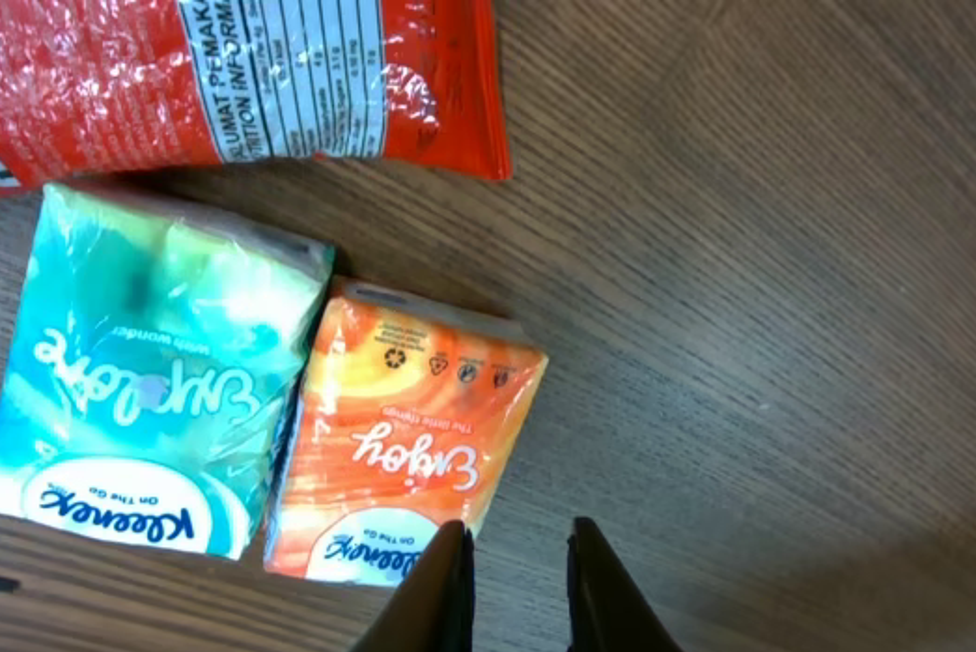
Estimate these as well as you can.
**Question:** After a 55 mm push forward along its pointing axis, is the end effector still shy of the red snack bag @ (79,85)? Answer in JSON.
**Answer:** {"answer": false}

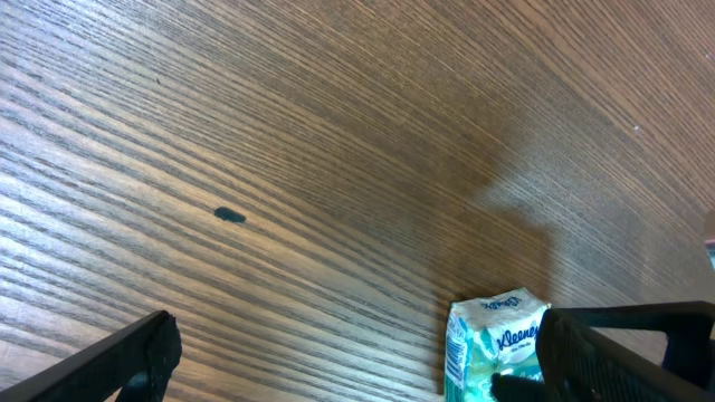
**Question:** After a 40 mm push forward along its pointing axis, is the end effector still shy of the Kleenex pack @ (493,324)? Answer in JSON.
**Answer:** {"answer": true}

